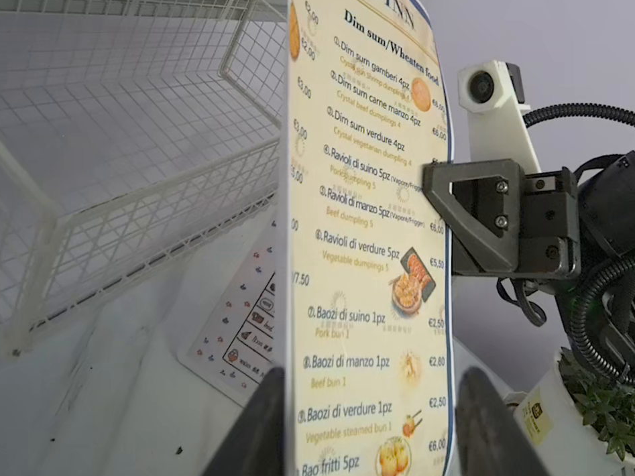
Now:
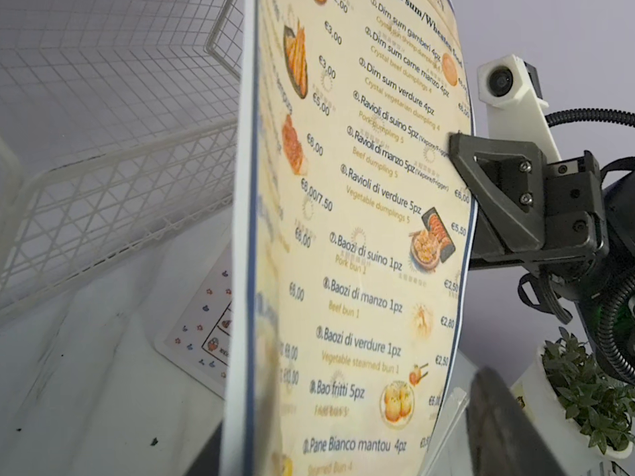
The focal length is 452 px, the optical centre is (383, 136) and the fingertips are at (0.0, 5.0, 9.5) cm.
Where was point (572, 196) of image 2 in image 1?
[547, 217]
